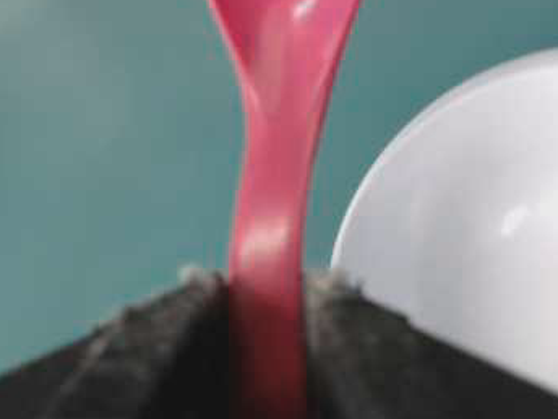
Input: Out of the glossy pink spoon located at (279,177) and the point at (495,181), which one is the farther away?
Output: the point at (495,181)
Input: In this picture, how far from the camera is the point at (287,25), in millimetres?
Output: ~161 millimetres
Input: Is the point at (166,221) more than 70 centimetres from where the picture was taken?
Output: no
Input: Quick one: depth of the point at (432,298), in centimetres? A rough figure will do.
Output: ~37 centimetres
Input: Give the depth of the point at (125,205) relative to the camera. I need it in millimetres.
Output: ~526 millimetres
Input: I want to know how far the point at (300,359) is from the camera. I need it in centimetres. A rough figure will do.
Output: ~14 centimetres
